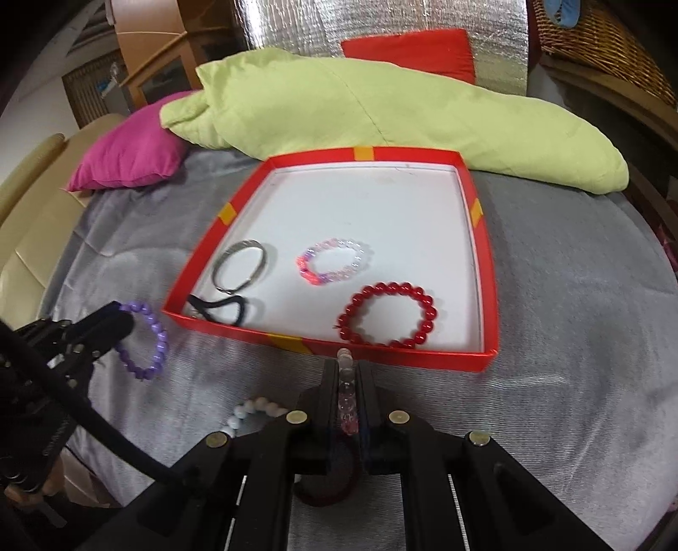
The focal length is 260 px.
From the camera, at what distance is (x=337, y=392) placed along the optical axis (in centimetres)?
9.7

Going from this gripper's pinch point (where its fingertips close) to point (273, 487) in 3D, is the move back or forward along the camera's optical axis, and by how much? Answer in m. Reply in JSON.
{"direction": "back", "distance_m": 0.078}

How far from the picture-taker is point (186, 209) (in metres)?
0.367

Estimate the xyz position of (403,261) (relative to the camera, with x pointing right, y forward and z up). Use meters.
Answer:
(0.050, 0.210, 0.031)

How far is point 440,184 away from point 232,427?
318mm

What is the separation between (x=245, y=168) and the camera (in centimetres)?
40.9

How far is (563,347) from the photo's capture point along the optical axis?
0.480ft

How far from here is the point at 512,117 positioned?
0.233m

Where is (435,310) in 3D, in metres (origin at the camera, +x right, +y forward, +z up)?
(0.063, 0.171, -0.008)

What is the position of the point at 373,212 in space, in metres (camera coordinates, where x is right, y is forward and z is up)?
(0.031, 0.254, 0.088)

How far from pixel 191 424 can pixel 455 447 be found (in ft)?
0.617

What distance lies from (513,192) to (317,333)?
29.6 cm

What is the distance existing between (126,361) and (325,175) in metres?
0.306

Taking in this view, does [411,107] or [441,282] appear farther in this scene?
[411,107]

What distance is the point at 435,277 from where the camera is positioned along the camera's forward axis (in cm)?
19.6

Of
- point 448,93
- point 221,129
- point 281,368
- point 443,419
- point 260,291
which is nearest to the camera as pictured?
point 443,419

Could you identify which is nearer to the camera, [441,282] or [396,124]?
[441,282]

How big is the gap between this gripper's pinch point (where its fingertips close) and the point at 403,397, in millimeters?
50

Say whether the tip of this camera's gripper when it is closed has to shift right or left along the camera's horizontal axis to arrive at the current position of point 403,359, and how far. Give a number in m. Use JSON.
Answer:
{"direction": "right", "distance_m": 0.035}

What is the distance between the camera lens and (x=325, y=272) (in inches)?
8.57

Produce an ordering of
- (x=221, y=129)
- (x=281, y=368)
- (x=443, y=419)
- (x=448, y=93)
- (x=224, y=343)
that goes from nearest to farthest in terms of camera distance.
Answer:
(x=443, y=419), (x=281, y=368), (x=224, y=343), (x=448, y=93), (x=221, y=129)

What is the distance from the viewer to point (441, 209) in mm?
243

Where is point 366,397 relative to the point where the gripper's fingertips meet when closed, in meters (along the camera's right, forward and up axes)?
(0.008, -0.036, -0.001)

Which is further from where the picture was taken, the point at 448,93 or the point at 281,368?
the point at 448,93

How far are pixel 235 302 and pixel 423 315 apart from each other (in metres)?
0.155

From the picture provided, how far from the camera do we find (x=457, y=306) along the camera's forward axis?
0.178m
